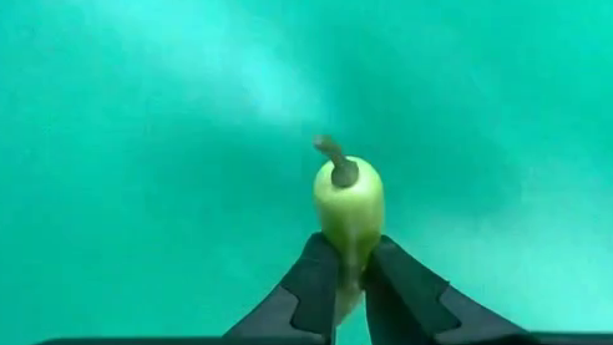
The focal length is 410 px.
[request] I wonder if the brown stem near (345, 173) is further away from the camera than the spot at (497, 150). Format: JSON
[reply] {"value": false}
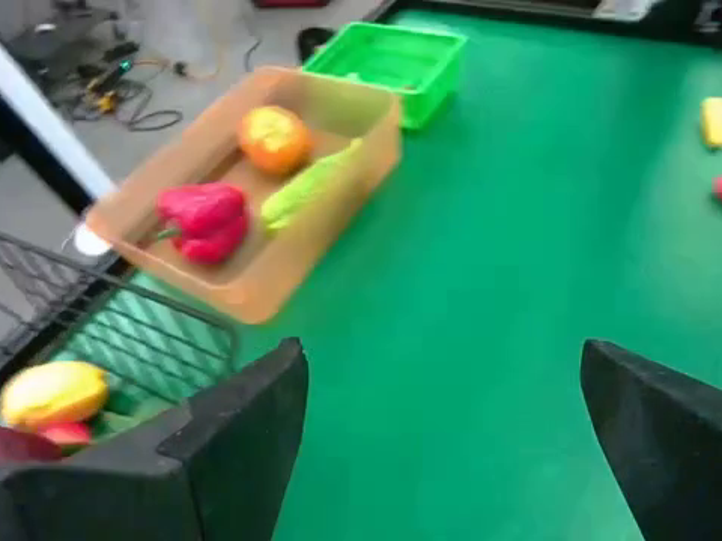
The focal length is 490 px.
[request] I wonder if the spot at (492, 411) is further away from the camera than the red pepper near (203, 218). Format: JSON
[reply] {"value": false}
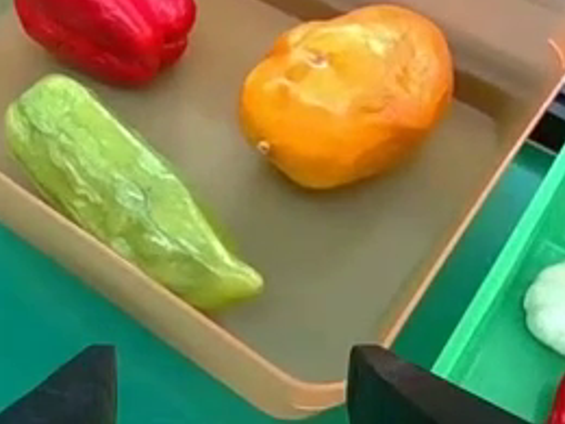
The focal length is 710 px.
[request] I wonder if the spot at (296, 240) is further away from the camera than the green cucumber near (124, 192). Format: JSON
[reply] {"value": true}
